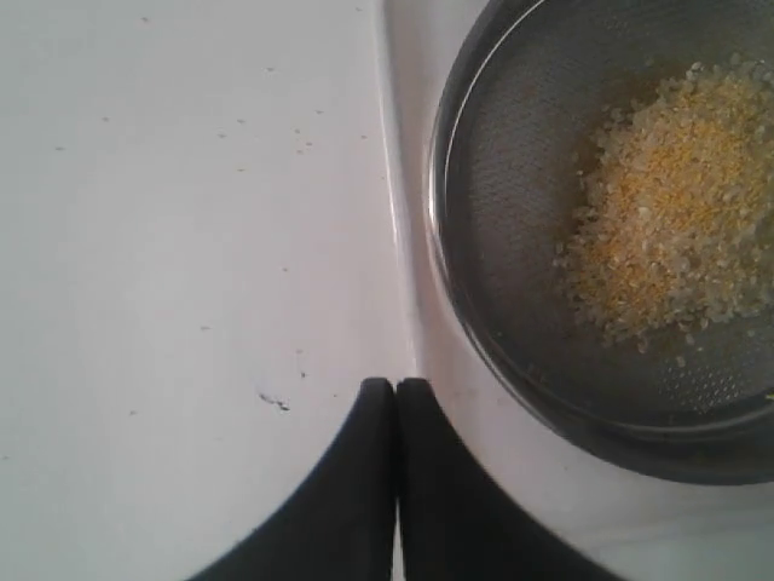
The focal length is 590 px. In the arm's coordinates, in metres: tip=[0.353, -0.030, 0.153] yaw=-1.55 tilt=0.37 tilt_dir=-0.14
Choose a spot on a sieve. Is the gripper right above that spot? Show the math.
Sieve: pixel (508, 182)
Where the gripper would land: (369, 338)
Offset right in the picture ≈ 0.059 m
Offset up in the picture ≈ 0.068 m
Picture right, in the arm's axes = (cos(yaw), sin(yaw)) = (cos(-1.55), sin(-1.55)) = (0.021, -1.000)
Picture up, in the arm's axes = (-sin(yaw), cos(yaw)) = (1.000, 0.021)
Move = offset right × picture right + offset up × picture up = 0.059 × (0.021, -1.000) + 0.068 × (1.000, 0.021) = (0.069, -0.058) m
Goal = tip + move = (0.353, -0.030) + (0.069, -0.058) = (0.422, -0.088) m
Distance to move = √(0.069² + (-0.058)²) = 0.090 m
Lined up (within 0.02 m)? 0.090 ≥ 0.02, so no
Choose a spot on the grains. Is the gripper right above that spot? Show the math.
Grains: pixel (677, 218)
Where the gripper would land: (369, 338)
Offset right in the picture ≈ 0.121 m
Offset up in the picture ≈ 0.050 m
Picture right, in the arm's axes = (cos(yaw), sin(yaw)) = (cos(-1.55), sin(-1.55)) = (0.021, -1.000)
Picture up, in the arm's axes = (-sin(yaw), cos(yaw)) = (1.000, 0.021)
Move = offset right × picture right + offset up × picture up = 0.121 × (0.021, -1.000) + 0.050 × (1.000, 0.021) = (0.053, -0.120) m
Goal = tip + move = (0.353, -0.030) + (0.053, -0.120) = (0.406, -0.150) m
Distance to move = √(0.053² + (-0.120)²) = 0.131 m
Lined up (within 0.02 m)? 0.131 ≥ 0.02, so no
